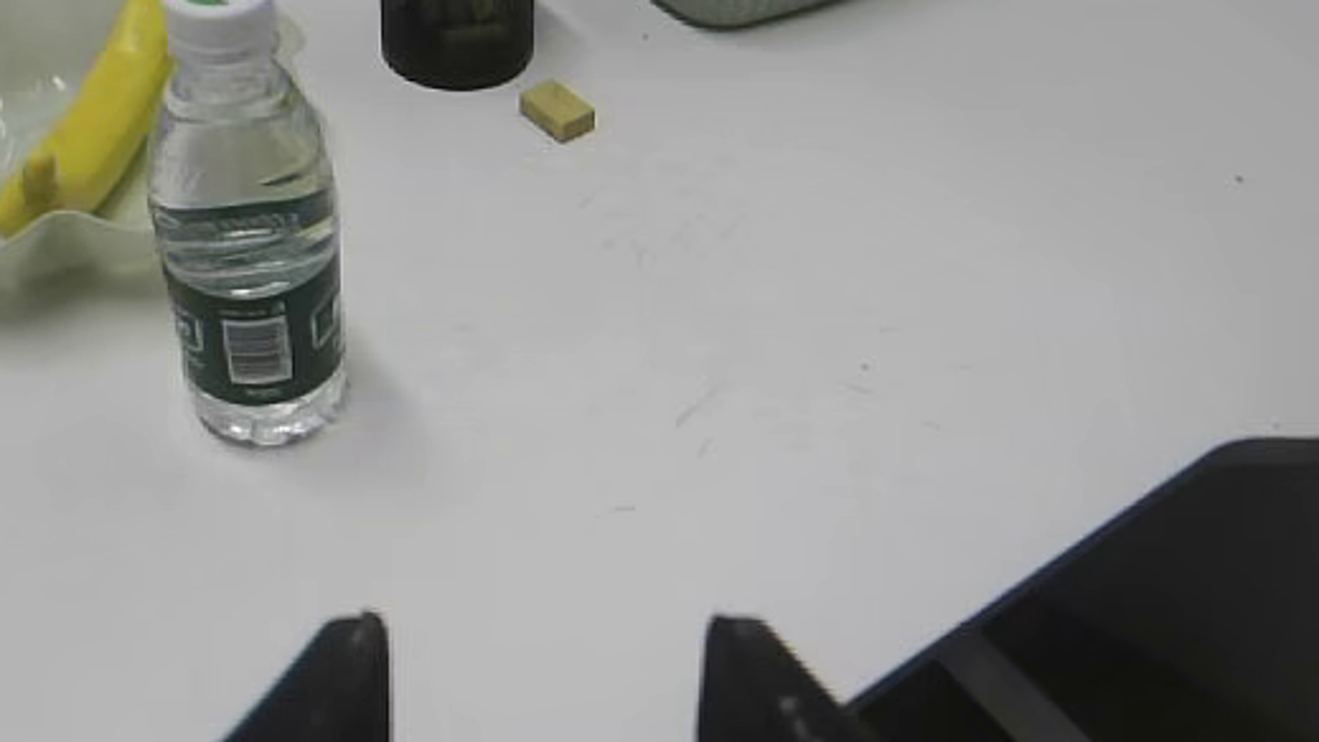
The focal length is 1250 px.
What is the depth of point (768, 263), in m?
0.537
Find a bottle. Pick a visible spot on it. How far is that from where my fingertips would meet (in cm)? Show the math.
Where the fingertips would meet: pixel (537, 696), depth ~ 12.0 cm
Bottle: pixel (240, 217), depth ~ 37.8 cm
Forward = object depth - fingertip depth = 37.8 - 12.0 = 25.8 cm
Right of the fingertips ~ -8.5 cm
Down from the fingertips ~ -7.7 cm
Straight-line distance = sqrt(forward**2 + right**2 + down**2) = sqrt(25.8**2 + (-8.5)**2 + (-7.7)**2) = 28.2 cm
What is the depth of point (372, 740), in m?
0.105
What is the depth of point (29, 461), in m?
0.442
